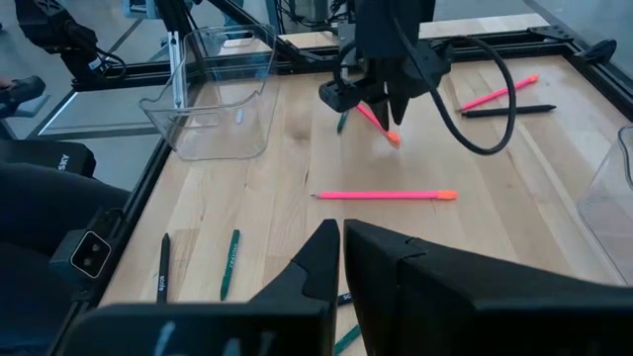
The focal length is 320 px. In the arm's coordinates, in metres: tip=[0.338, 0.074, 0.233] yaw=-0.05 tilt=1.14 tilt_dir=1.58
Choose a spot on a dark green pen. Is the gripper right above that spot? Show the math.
Dark green pen: pixel (235, 231)
Where the gripper would land: below the image
Offset right in the image ≈ -0.142 m
Offset up in the image ≈ 0.176 m
Image right, in the arm's axes = (cos(yaw), sin(yaw)) = (cos(-0.05), sin(-0.05)) = (0.999, -0.050)
Image up, in the arm's axes = (-sin(yaw), cos(yaw)) = (0.050, 0.999)
Move = offset right · image right + offset up · image up = -0.142 · (0.999, -0.050) + 0.176 · (0.050, 0.999) = (-0.133, 0.183) m
New position = tip + move = (0.338, 0.074) + (-0.133, 0.183) = (0.205, 0.257) m
Length of the move = √((-0.133)² + 0.183²) = 0.226 m
Lined up (within 0.02 m)? 0.226 ≥ 0.02, so no
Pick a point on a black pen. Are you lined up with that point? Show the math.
Black pen: pixel (163, 267)
Where the gripper would land: below the image
Offset right in the image ≈ -0.223 m
Offset up in the image ≈ 0.130 m
Image right, in the arm's axes = (cos(yaw), sin(yaw)) = (cos(-0.05), sin(-0.05)) = (0.999, -0.050)
Image up, in the arm's axes = (-sin(yaw), cos(yaw)) = (0.050, 0.999)
Move = offset right · image right + offset up · image up = -0.223 · (0.999, -0.050) + 0.130 · (0.050, 0.999) = (-0.216, 0.141) m
New position = tip + move = (0.338, 0.074) + (-0.216, 0.141) = (0.122, 0.215) m
Length of the move = √((-0.216)² + 0.141²) = 0.258 m
Lined up (within 0.02 m)? 0.258 ≥ 0.02, so no
